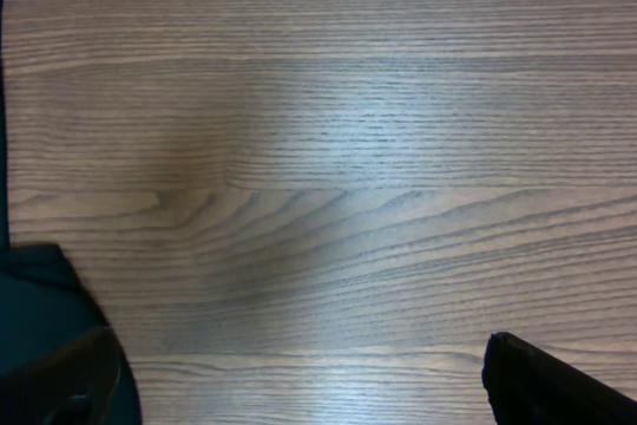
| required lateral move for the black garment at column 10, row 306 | Left |
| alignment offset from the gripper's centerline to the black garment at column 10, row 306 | Left by 20 centimetres / down by 10 centimetres |
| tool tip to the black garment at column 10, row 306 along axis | 14 centimetres |
